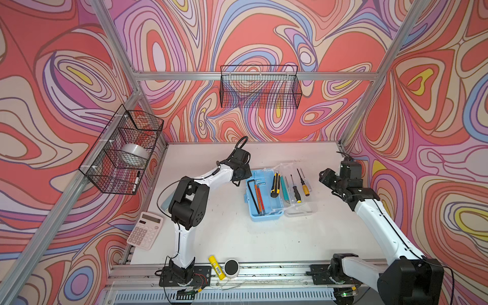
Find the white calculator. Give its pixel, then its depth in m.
(146, 226), 0.858 m
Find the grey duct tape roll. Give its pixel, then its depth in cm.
(135, 149), 75.5 cm
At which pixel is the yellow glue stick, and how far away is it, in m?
(221, 275), 0.732 m
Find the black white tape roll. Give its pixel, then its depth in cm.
(231, 266), 72.4 cm
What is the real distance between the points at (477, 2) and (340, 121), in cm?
66.1
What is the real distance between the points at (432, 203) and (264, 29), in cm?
93.7
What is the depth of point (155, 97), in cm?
101.7
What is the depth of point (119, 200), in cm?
84.1
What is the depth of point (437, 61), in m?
0.66
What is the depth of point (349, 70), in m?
0.93
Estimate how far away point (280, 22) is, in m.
0.78
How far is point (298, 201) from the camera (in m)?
0.83
